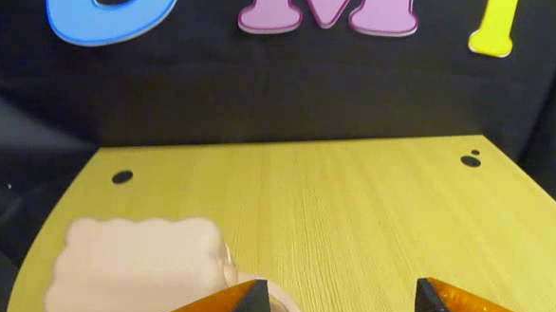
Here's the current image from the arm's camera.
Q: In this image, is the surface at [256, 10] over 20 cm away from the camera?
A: yes
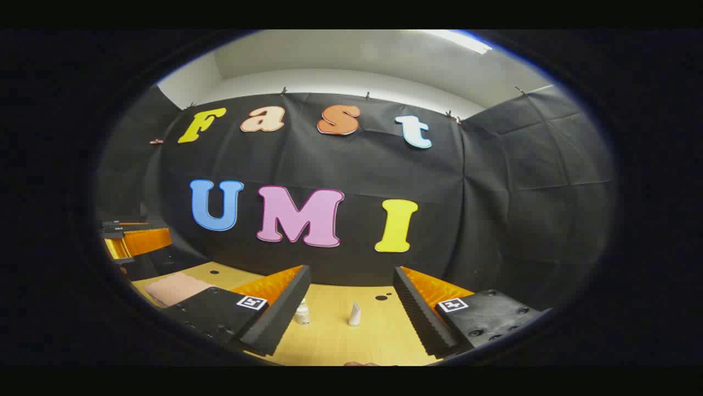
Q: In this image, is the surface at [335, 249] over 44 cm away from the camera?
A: yes
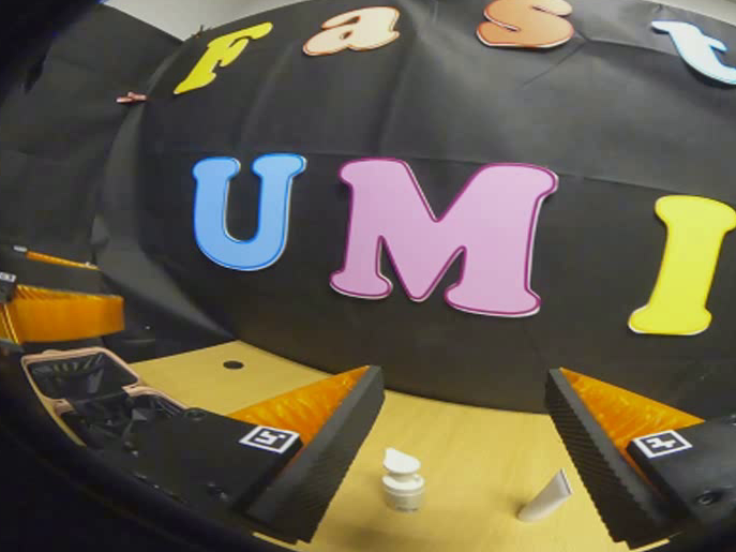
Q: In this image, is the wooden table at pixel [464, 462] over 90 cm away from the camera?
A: no
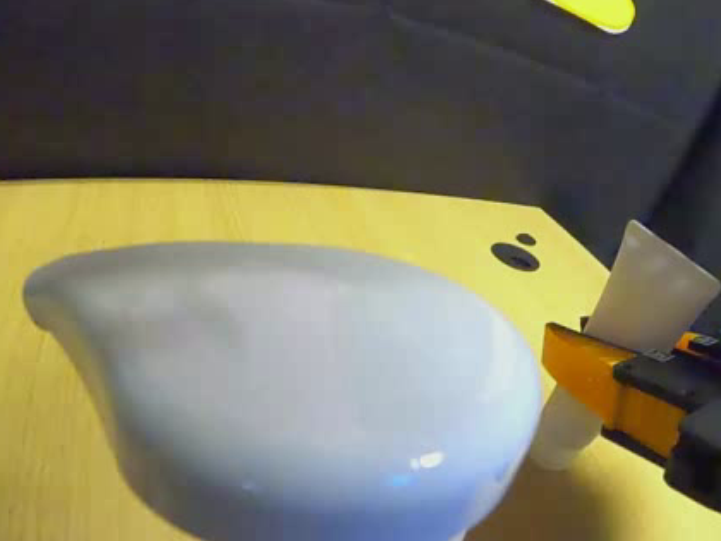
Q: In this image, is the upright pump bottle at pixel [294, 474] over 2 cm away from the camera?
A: yes
